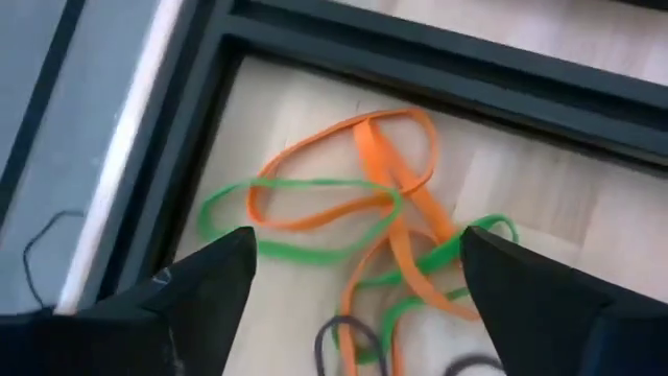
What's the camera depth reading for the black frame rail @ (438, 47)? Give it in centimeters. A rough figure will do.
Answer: 11
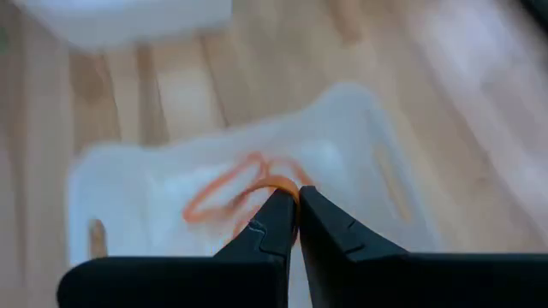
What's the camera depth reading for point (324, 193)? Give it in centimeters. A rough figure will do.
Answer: 24
